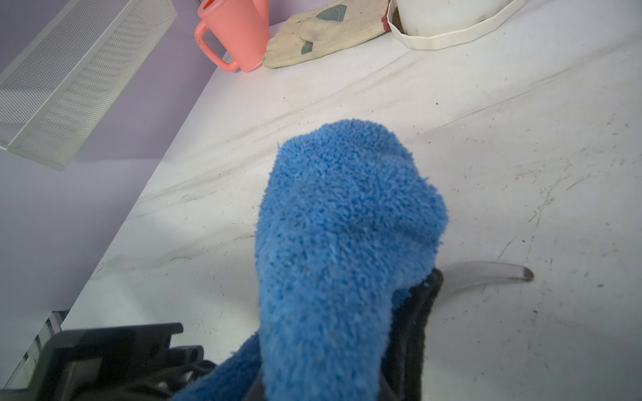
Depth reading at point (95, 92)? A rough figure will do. approximately 13 inches
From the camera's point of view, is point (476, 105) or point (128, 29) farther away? point (128, 29)
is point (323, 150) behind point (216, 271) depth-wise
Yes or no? no
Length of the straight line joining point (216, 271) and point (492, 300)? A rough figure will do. approximately 12 inches
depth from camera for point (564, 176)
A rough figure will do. approximately 7 inches
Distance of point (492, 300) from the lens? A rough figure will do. approximately 6 inches
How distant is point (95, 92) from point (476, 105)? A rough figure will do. approximately 20 inches
